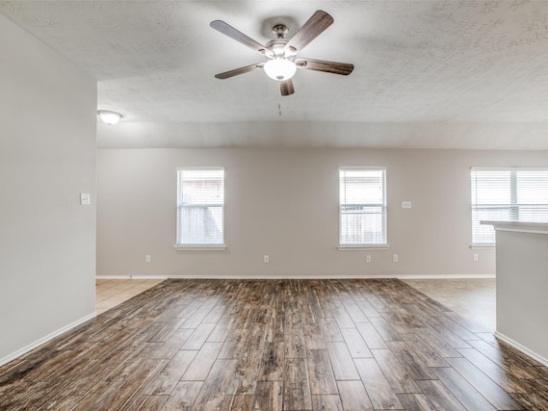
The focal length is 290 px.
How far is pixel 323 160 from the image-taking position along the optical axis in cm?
526

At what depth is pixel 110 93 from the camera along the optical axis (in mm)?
3695

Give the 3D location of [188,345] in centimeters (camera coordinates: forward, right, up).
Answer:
(256, -75, -124)

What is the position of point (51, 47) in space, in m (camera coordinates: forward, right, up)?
(2.71, -2.04, 1.45)

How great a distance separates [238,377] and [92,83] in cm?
337

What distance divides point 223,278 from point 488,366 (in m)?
4.01

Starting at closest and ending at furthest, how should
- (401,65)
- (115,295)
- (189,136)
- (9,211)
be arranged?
(9,211), (401,65), (115,295), (189,136)

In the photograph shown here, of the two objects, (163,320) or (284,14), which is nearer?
(284,14)

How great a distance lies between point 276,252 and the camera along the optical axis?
524 centimetres

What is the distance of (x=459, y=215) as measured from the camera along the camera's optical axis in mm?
5189

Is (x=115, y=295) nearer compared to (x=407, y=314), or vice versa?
(x=407, y=314)

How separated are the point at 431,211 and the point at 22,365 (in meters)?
5.79

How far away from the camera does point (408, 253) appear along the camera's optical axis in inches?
204

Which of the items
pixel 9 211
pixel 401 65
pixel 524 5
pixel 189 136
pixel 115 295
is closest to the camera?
pixel 524 5

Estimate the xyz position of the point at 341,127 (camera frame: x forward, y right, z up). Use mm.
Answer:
(4833, 1159, 1334)

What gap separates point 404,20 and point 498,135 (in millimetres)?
4062

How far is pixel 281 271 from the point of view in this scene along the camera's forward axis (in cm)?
521

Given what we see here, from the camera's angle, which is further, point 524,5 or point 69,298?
point 69,298

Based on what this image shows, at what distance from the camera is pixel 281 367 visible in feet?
7.00

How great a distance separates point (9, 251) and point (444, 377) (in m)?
3.42

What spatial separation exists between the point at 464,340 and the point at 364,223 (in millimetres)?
2850

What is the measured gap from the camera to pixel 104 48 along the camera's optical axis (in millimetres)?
2697

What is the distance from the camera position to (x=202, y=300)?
3.88m
